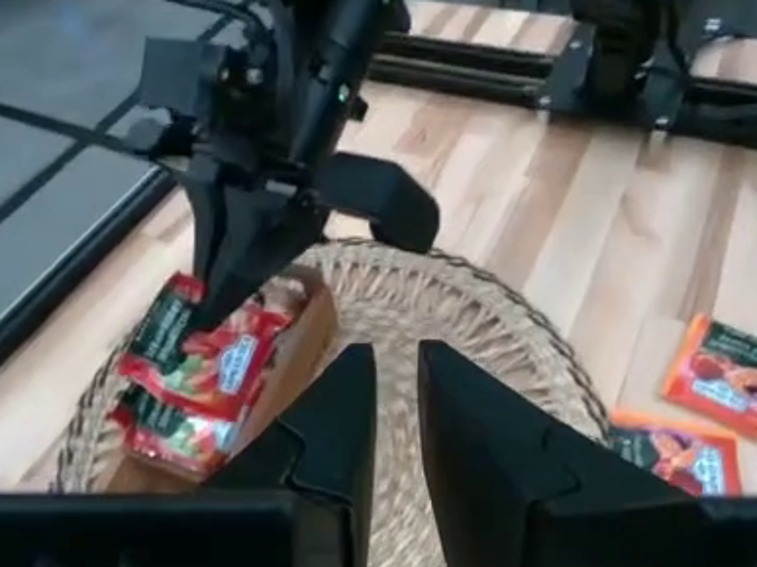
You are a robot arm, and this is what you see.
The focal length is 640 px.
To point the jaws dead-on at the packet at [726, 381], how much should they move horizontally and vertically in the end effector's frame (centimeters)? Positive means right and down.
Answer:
[+24.5, +16.2]
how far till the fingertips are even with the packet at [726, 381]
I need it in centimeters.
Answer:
27.1
